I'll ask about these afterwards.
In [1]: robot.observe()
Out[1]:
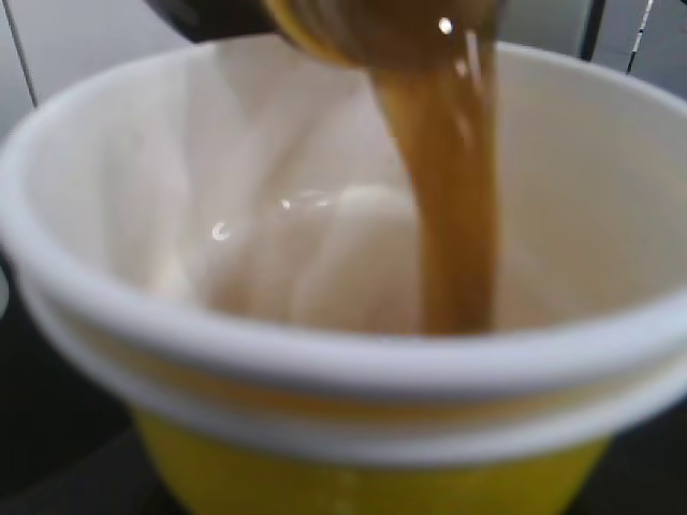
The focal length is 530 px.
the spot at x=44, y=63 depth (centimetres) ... 40.1
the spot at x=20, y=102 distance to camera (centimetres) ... 39.4
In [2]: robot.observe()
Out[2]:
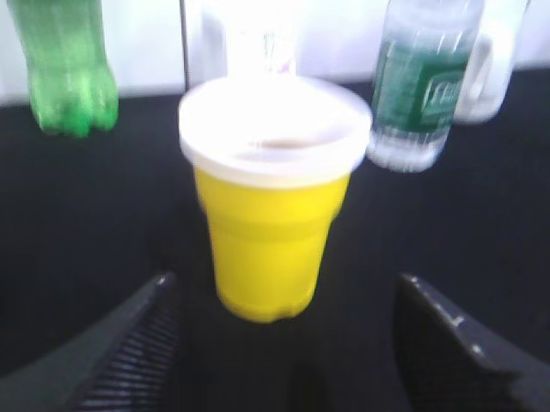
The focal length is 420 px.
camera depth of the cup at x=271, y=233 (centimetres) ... 14.2
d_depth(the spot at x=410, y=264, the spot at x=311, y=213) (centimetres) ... 6.1
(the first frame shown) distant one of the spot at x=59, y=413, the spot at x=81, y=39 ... spot at x=81, y=39
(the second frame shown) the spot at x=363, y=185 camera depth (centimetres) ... 25.8
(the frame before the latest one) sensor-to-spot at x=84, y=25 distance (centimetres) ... 41.4
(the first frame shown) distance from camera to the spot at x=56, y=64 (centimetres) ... 40.8
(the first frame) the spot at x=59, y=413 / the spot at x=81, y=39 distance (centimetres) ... 30.5
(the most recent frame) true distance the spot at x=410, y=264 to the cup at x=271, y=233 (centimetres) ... 9.0
